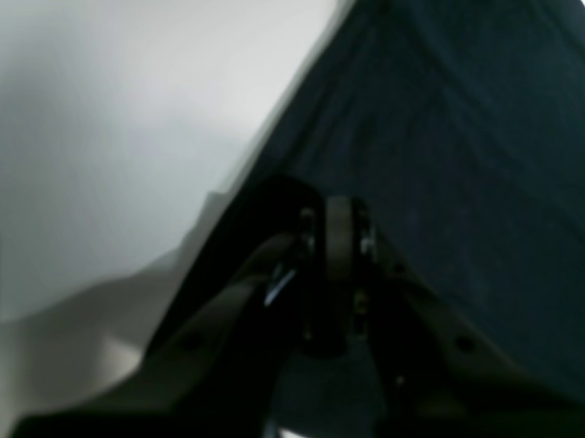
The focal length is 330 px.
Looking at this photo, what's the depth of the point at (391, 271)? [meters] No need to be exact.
Roughly 0.08 meters

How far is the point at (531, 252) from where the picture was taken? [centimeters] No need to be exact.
Roughly 20 centimeters

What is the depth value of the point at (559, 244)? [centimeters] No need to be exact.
Roughly 21 centimeters

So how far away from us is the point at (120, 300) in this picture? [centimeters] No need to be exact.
Roughly 13 centimeters

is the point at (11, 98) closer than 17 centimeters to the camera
Yes

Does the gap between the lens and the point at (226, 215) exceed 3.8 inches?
Yes

